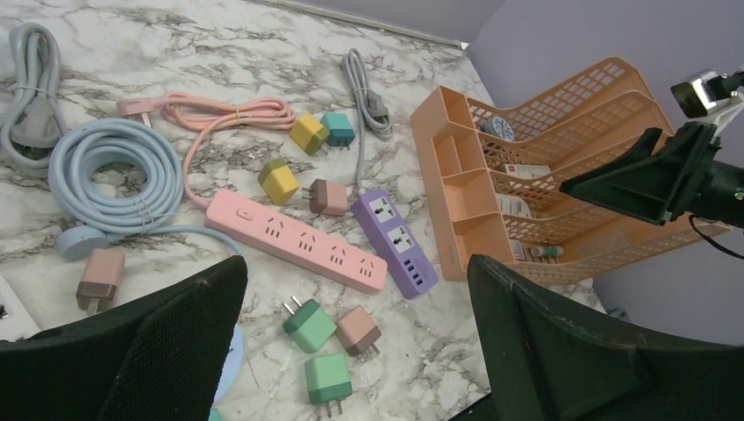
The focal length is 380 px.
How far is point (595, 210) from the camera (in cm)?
64.2
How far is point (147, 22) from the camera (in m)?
0.509
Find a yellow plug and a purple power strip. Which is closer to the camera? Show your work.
Yellow plug: at (277, 180), depth ≈ 46.0 cm
Purple power strip: at (411, 271), depth ≈ 51.8 cm
Compare the depths: 46.0 < 51.8
Closer: yellow plug
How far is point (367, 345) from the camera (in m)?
0.439
